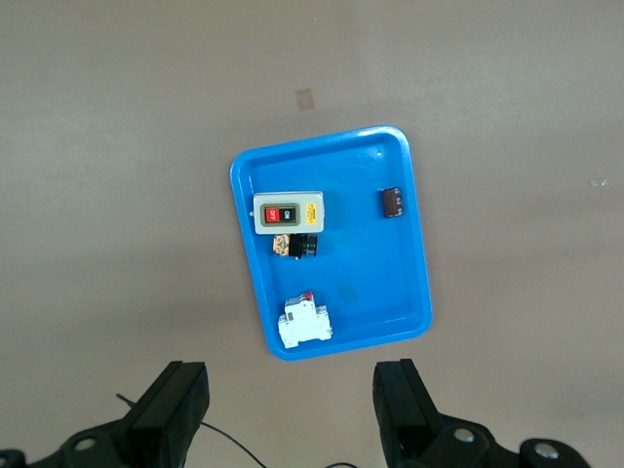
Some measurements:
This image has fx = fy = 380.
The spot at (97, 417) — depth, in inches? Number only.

25.2

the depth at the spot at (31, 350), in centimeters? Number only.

61.5

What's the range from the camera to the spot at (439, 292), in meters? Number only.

0.615

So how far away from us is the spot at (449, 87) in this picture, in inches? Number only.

22.0

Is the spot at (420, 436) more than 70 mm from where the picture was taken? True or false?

True.

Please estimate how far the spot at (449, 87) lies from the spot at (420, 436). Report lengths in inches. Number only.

21.2

